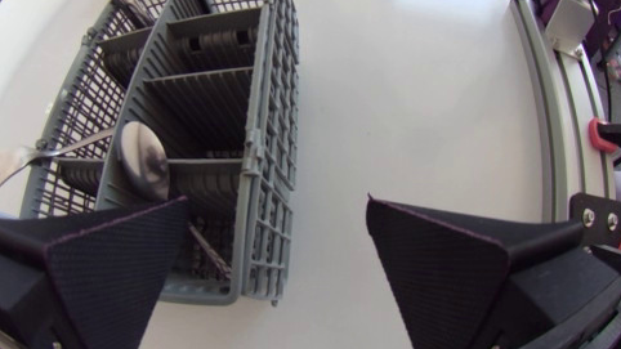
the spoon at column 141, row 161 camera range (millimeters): 118
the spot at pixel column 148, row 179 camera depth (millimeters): 122
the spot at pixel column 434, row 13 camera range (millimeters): 280
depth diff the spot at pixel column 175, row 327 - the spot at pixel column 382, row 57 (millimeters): -67
